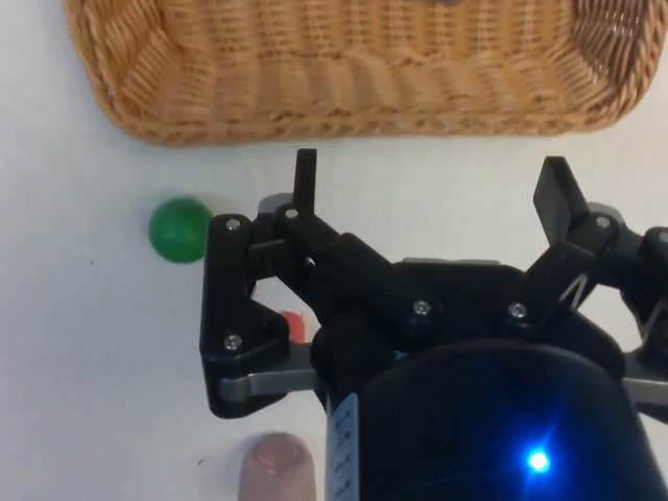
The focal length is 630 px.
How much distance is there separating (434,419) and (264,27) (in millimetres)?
309

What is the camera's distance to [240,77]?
0.372m

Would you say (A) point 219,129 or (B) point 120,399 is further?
(B) point 120,399

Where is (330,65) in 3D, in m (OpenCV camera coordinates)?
(-0.003, -0.115, 0.374)

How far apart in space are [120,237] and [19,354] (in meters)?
0.140

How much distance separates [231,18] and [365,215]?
0.160 meters

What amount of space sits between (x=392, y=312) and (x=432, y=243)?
33.7 cm

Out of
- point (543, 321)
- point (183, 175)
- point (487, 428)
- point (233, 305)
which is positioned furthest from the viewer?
point (183, 175)

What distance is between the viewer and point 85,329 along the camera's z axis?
49.1cm

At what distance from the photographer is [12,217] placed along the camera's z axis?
439mm

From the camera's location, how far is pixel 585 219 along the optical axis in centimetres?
17.1

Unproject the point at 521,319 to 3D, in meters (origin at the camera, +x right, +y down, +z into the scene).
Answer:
(0.038, 0.012, 0.131)

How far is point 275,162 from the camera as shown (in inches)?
16.83

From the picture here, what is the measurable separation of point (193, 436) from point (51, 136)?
284 millimetres

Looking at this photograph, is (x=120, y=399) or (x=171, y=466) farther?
(x=171, y=466)

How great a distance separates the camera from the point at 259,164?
42.8 centimetres

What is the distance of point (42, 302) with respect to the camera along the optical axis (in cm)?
47.6

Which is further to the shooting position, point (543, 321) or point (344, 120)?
point (344, 120)

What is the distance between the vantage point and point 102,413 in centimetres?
53.9

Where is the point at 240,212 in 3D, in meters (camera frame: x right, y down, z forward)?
(-0.067, -0.035, 0.446)

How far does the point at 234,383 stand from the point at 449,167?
32.1 cm

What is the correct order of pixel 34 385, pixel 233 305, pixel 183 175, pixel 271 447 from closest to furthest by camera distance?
pixel 233 305 < pixel 183 175 < pixel 34 385 < pixel 271 447

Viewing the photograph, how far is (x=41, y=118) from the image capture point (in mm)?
404
